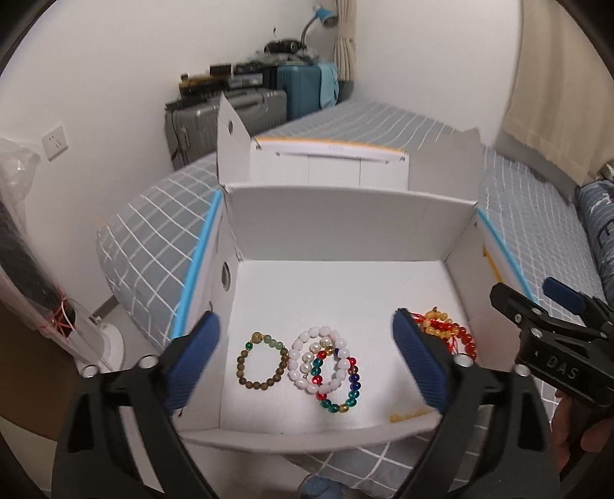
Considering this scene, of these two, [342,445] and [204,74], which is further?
[204,74]

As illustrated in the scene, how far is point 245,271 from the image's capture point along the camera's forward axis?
31.1cm

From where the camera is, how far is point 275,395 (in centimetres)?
20.8

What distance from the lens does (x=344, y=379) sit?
0.210m

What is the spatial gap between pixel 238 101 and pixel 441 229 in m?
0.760

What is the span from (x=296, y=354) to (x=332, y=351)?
3.9 centimetres

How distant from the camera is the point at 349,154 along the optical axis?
0.457m

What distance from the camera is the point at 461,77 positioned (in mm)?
718

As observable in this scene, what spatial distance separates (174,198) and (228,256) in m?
0.249

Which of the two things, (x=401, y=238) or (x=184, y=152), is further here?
(x=184, y=152)

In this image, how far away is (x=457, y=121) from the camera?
88.1 centimetres

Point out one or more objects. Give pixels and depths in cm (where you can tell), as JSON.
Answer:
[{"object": "white bead bracelet", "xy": [307, 378]}, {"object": "curtain", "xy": [557, 77]}, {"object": "brown-green bead bracelet", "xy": [262, 362]}, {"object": "white cardboard box", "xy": [345, 227], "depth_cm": 28.6}]

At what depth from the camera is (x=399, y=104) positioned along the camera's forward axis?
1.018 m

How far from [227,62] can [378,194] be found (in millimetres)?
978

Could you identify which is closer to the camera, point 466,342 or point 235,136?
point 466,342

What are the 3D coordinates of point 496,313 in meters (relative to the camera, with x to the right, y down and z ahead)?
(0.240, 0.078, 0.216)

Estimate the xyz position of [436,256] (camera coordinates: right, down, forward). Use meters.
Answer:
(0.208, 0.008, 0.335)

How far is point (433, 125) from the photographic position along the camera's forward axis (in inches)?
35.52
